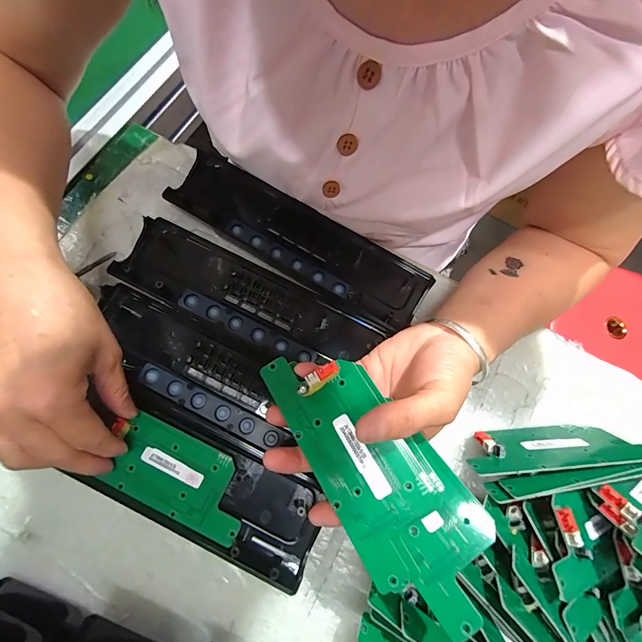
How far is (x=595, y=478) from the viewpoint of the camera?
22.9cm

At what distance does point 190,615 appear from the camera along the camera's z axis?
0.783 feet

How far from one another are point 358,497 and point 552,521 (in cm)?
16.5

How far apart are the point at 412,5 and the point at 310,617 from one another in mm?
364

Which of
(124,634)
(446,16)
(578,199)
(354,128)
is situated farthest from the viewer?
(578,199)

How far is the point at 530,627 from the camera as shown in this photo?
0.20 metres

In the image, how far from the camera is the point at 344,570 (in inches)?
9.84

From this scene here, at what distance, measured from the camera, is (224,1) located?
0.16 m

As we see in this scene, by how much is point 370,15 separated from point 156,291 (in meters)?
0.24

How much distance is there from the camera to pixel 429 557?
0.18 meters

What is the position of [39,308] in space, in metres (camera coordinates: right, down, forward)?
(-0.158, -0.007, 0.188)

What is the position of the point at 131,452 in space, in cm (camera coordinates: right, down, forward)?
(-14.2, 9.9, 25.1)

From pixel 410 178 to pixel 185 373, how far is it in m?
0.22

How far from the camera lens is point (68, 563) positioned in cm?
24.1

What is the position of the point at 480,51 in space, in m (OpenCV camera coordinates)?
(0.069, -0.117, 0.145)

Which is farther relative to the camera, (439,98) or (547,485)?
(547,485)

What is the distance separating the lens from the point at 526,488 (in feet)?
0.74

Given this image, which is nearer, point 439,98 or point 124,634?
point 439,98

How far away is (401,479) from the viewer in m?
0.19

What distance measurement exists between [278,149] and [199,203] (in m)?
0.15

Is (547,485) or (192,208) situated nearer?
(547,485)

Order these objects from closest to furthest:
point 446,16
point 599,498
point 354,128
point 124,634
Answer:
point 446,16 → point 354,128 → point 124,634 → point 599,498

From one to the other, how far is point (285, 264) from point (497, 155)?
0.18 meters
